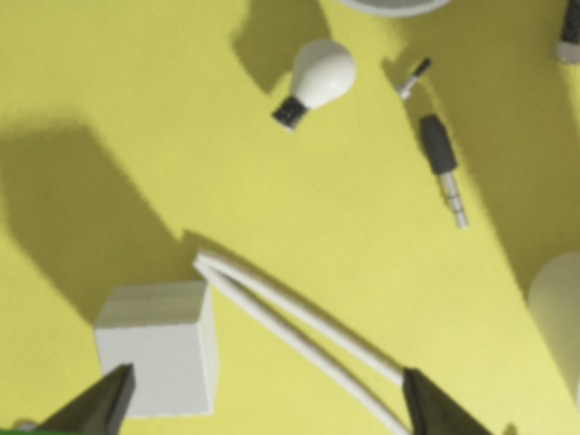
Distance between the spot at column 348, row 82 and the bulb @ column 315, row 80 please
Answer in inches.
0.6 in
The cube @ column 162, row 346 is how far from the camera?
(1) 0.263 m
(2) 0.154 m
(1) 0.263 m
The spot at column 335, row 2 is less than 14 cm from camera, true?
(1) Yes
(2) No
(2) No
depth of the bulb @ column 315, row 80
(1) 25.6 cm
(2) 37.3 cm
(1) 25.6 cm
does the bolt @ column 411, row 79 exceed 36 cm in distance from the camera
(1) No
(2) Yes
(1) No
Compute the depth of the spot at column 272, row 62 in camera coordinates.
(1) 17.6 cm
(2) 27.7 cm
(2) 27.7 cm
